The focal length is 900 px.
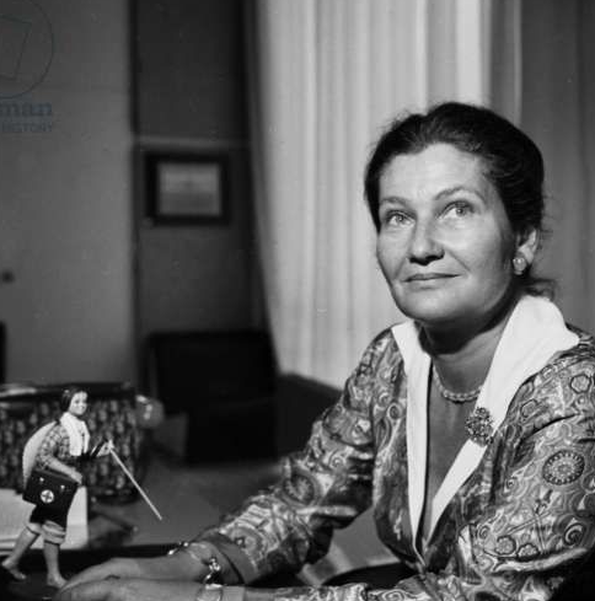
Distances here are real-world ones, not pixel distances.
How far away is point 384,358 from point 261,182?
1.22 m

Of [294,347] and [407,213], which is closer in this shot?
[407,213]

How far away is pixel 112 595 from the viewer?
1.00 meters

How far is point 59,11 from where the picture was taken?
1.76 m

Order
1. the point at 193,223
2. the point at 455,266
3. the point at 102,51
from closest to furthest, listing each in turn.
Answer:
the point at 455,266 → the point at 102,51 → the point at 193,223

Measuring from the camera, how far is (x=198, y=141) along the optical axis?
2.45 metres

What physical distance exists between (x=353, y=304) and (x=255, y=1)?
867 millimetres

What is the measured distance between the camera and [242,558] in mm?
1257

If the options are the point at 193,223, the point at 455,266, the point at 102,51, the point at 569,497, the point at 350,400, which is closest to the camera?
the point at 569,497

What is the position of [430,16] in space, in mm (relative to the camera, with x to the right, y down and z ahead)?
(327, -697, 2244)

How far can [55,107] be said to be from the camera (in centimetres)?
177

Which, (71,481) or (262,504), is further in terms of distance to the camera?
(262,504)

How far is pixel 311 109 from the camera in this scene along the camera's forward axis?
2665 millimetres

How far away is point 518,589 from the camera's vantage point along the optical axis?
3.31 ft

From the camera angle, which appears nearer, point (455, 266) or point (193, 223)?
point (455, 266)

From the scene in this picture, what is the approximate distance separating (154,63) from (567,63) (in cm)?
103

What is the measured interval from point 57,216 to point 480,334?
1.19 m

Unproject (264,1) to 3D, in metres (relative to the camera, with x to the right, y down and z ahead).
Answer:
(-0.09, -0.82, 2.49)

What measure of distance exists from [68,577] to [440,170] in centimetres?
74

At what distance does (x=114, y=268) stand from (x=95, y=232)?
0.39 ft

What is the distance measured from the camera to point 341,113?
8.49 feet

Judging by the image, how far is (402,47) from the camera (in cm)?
236

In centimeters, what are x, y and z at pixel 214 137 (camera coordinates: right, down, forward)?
(-23, -45, 248)
